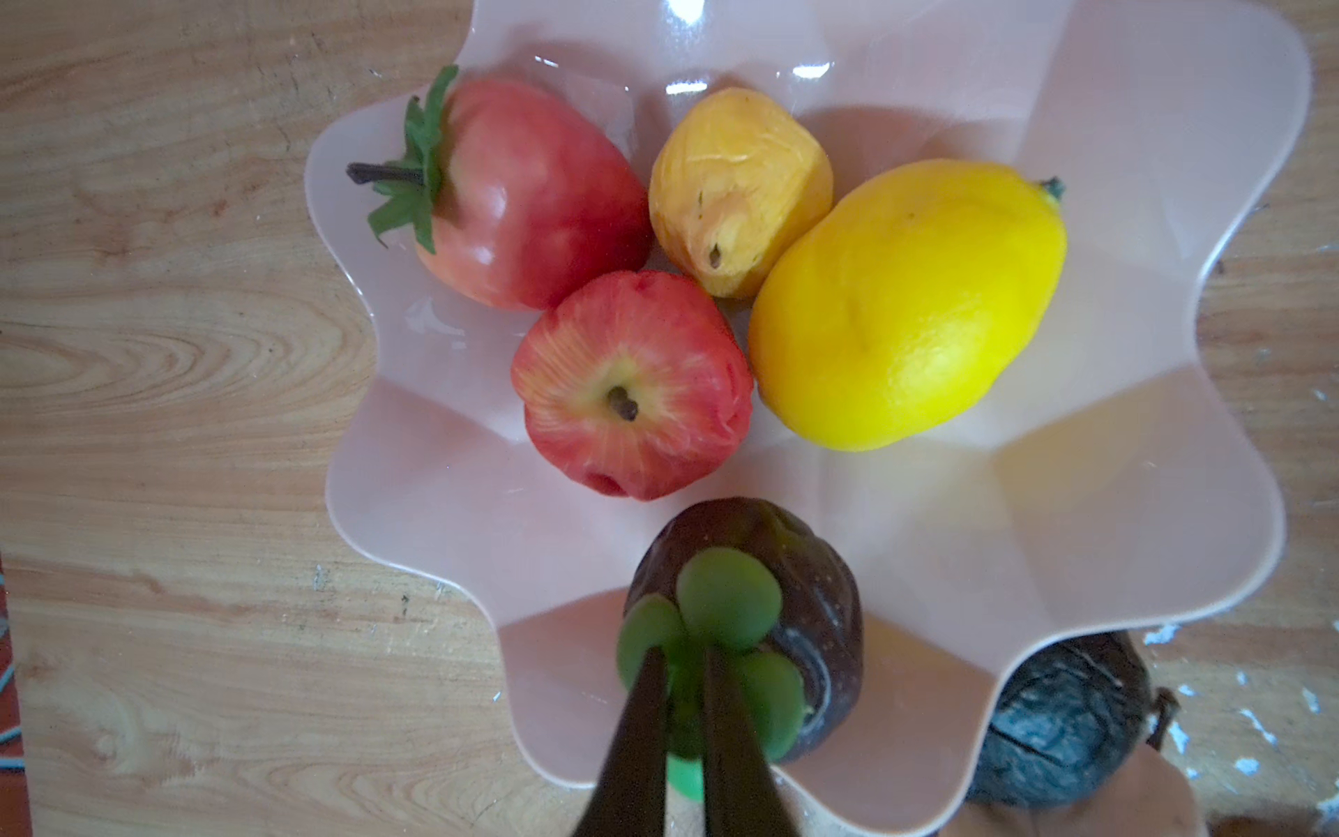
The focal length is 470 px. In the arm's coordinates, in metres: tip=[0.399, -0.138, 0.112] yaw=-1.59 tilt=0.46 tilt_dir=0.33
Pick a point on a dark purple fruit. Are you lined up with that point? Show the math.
Dark purple fruit: at (818, 580)
Where the gripper would land: (717, 527)
Error right in the image ~ 0.030 m
Error up in the image ~ 0.012 m (as if seen from straight overhead; perspective puts the point's pixel below the landing spot)
Image right, in the arm's axes = (cos(yaw), sin(yaw)) = (cos(-1.59), sin(-1.59)) = (-0.019, -1.000)
Image up, in the arm's axes = (-sin(yaw), cos(yaw)) = (1.000, -0.019)
Move = error right * image right + error up * image up = 0.030 * (-0.019, -1.000) + 0.012 * (1.000, -0.019) = (0.011, -0.030) m
Goal = tip + move = (0.399, -0.138) + (0.011, -0.030) = (0.410, -0.168) m
Length of the move = sqrt(0.011**2 + (-0.030)**2) = 0.032 m
Lined up (within 0.02 m)? 0.032 >= 0.02, so no
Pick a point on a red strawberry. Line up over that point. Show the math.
Red strawberry: at (537, 195)
Where the gripper would land: (717, 527)
Error right in the image ~ -0.040 m
Error up in the image ~ 0.100 m
Image right, in the arm's axes = (cos(yaw), sin(yaw)) = (cos(-1.59), sin(-1.59)) = (-0.019, -1.000)
Image up, in the arm's axes = (-sin(yaw), cos(yaw)) = (1.000, -0.019)
Move = error right * image right + error up * image up = -0.040 * (-0.019, -1.000) + 0.100 * (1.000, -0.019) = (0.101, 0.038) m
Goal = tip + move = (0.399, -0.138) + (0.101, 0.038) = (0.500, -0.100) m
Length of the move = sqrt(0.101**2 + 0.038**2) = 0.108 m
Lined up already (within 0.02 m)? 0.108 >= 0.02, so no
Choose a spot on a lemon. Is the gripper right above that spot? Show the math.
Lemon: at (905, 312)
Where the gripper would land: (717, 527)
Error right in the image ~ 0.050 m
Error up in the image ~ 0.069 m
Image right, in the arm's axes = (cos(yaw), sin(yaw)) = (cos(-1.59), sin(-1.59)) = (-0.019, -1.000)
Image up, in the arm's axes = (-sin(yaw), cos(yaw)) = (1.000, -0.019)
Move = error right * image right + error up * image up = 0.050 * (-0.019, -1.000) + 0.069 * (1.000, -0.019) = (0.068, -0.051) m
Goal = tip + move = (0.399, -0.138) + (0.068, -0.051) = (0.467, -0.189) m
Length of the move = sqrt(0.068**2 + (-0.051)**2) = 0.085 m
Lined up (within 0.02 m)? 0.085 >= 0.02, so no
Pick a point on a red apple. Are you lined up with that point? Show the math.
Red apple: at (630, 383)
Where the gripper would land: (717, 527)
Error right in the image ~ -0.015 m
Error up in the image ~ 0.055 m
Image right, in the arm's axes = (cos(yaw), sin(yaw)) = (cos(-1.59), sin(-1.59)) = (-0.019, -1.000)
Image up, in the arm's axes = (-sin(yaw), cos(yaw)) = (1.000, -0.019)
Move = error right * image right + error up * image up = -0.015 * (-0.019, -1.000) + 0.055 * (1.000, -0.019) = (0.055, 0.014) m
Goal = tip + move = (0.399, -0.138) + (0.055, 0.014) = (0.454, -0.124) m
Length of the move = sqrt(0.055**2 + 0.014**2) = 0.057 m
Lined up (within 0.02 m)? 0.057 >= 0.02, so no
